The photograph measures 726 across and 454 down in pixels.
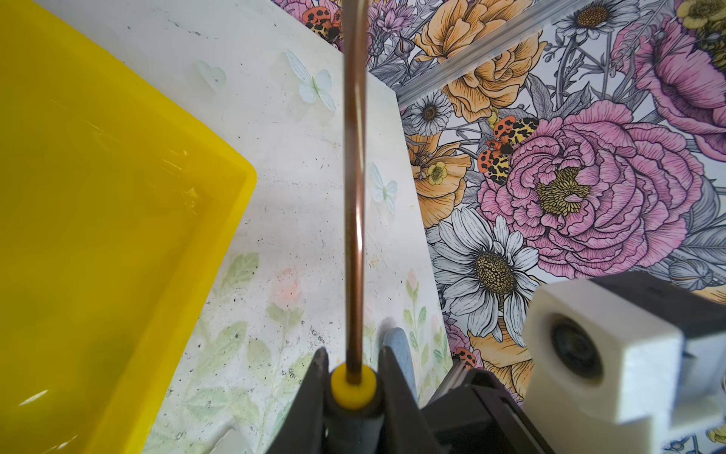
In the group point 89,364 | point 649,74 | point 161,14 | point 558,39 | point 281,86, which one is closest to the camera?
point 89,364

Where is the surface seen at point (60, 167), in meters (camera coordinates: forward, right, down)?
(0.183, -0.214, -0.036)

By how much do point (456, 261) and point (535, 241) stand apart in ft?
0.580

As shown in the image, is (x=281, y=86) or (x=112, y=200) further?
(x=281, y=86)

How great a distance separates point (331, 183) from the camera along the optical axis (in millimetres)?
400

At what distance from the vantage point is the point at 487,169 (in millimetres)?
621

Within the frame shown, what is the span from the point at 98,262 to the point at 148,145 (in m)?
0.096

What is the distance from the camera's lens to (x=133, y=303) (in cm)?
19.9

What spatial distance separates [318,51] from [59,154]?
1.263 feet

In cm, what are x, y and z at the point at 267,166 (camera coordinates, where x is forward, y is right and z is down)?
(31.9, -11.2, -6.4)

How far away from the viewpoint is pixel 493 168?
24.12 inches

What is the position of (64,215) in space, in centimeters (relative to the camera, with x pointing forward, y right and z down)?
(18.0, -20.8, -0.4)

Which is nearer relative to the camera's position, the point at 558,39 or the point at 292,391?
the point at 292,391

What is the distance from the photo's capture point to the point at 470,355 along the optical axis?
0.640 meters

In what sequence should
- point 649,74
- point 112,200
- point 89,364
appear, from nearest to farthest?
point 89,364
point 112,200
point 649,74

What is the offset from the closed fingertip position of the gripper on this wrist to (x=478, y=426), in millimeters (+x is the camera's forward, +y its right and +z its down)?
(24, 57, 40)

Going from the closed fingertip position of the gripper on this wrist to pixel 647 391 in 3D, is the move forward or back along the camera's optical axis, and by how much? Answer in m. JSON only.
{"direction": "back", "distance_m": 0.028}

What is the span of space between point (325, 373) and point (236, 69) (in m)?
0.352

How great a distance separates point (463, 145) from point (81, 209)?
0.688 meters

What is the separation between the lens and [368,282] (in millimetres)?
419

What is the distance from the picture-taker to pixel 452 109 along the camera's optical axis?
0.668 metres

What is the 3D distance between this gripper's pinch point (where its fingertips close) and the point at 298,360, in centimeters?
23.6

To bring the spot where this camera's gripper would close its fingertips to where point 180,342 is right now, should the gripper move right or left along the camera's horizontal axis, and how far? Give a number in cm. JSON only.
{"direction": "left", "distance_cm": 11.3}

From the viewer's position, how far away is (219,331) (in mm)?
241

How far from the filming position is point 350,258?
68 mm

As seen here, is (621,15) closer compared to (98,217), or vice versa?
(98,217)

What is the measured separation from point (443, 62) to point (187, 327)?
73.5 cm
